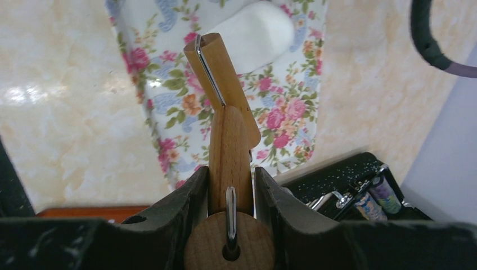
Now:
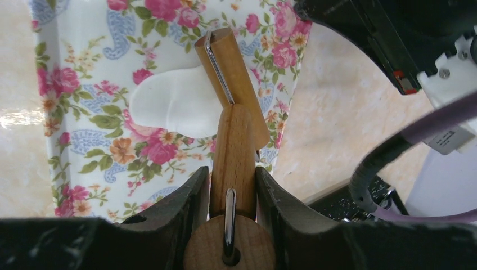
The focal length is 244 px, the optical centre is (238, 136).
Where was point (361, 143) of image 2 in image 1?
[356, 119]
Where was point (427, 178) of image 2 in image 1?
[424, 160]
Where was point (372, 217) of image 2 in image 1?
[363, 192]
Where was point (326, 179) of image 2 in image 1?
[319, 152]
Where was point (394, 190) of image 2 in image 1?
[386, 168]
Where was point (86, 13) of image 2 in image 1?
out of view
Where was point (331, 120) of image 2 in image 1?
[325, 95]
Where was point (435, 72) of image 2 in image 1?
moved
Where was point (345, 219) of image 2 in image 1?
[335, 191]
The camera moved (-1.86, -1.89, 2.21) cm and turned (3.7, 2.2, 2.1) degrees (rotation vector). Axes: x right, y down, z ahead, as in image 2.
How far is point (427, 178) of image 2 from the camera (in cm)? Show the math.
In image 1: (424, 160)
Lens distortion: small
With the camera's turn undone = (424, 160) rotated by (-3.7, -2.2, -2.1) degrees = (412, 169)
Shift in x = 412 - 427 = -15 px
Pixels from centre = 412 - 238 = 174 px
Depth = (focal length * move right - pixels from centre * move ahead) / shift = (244 * (-1.86) - 174 * 2.21) / (-15) = (-453.84 - 384.54) / (-15) = -838.38 / (-15) = 55.9 cm
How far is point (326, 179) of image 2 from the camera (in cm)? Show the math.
In image 1: (319, 152)
Lens distortion: small
With the camera's turn undone = (319, 152) rotated by (-3.7, -2.2, -2.1) degrees = (310, 165)
Shift in x = 310 - 326 = -16 px
Pixels from centre = 310 - 238 = 72 px
Depth = (focal length * move right - pixels from centre * move ahead) / shift = (244 * (-1.86) - 72 * 2.21) / (-16) = (-453.84 - 159.12) / (-16) = -612.96 / (-16) = 38.3 cm
